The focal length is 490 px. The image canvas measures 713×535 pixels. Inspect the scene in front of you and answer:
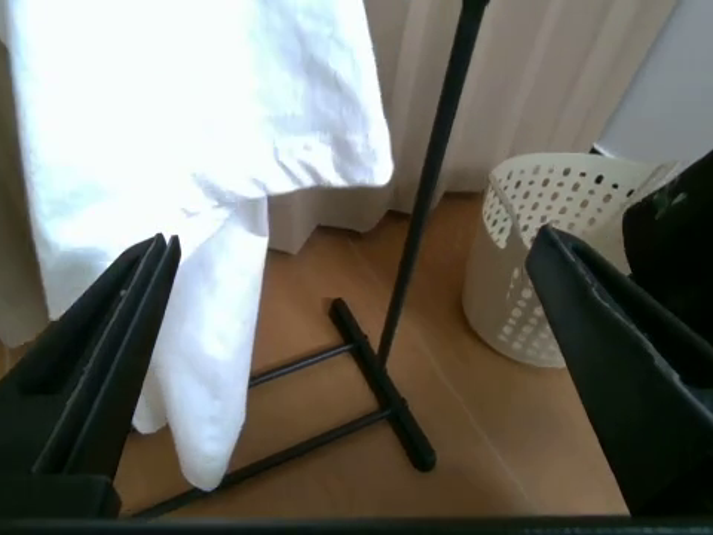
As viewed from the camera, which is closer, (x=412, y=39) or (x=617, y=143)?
(x=412, y=39)

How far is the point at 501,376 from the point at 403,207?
50.2cm

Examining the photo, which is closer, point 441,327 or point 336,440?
point 336,440

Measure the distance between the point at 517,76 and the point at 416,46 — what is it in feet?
1.04

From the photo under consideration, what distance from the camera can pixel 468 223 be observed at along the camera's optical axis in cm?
136.7

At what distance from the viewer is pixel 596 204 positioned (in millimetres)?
1119

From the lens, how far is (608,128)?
1.49 m

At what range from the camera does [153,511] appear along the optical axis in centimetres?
78.3

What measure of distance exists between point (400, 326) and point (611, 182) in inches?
21.47

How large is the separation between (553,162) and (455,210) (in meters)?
0.36

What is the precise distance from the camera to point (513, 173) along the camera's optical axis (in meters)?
1.06

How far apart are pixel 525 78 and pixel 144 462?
115.5 centimetres

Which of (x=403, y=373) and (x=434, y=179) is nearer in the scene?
(x=434, y=179)

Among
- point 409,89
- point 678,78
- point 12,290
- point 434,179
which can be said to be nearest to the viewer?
point 434,179

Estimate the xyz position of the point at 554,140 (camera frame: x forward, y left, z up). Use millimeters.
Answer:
(1413, -554, 358)

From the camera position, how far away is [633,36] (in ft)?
4.07

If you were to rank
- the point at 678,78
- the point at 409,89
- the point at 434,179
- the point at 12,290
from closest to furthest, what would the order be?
the point at 434,179, the point at 12,290, the point at 409,89, the point at 678,78

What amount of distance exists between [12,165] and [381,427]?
79.3 cm

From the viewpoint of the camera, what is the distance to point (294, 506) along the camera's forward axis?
833mm

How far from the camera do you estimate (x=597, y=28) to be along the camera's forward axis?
45.44 inches

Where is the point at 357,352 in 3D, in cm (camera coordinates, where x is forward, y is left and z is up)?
(103.7, 0.1, -18.2)

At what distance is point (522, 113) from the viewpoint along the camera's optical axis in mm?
1265

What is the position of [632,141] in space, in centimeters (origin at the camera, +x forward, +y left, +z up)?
(143.5, -77.7, 35.6)
